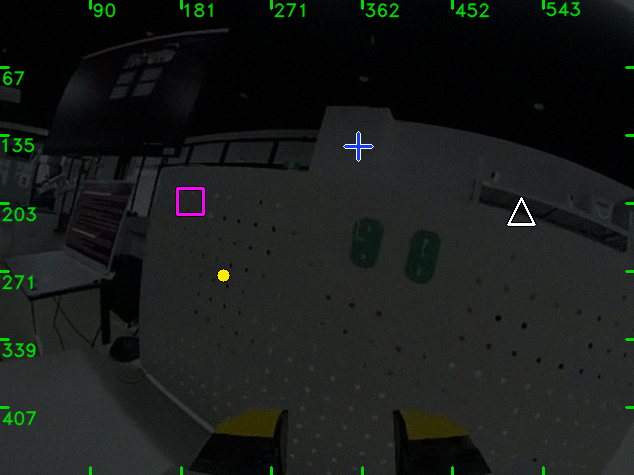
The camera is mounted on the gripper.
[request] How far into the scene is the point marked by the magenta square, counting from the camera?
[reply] 0.36 meters.
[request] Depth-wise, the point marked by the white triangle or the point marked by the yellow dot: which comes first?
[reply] The point marked by the yellow dot.
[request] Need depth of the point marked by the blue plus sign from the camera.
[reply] 2.82 meters.
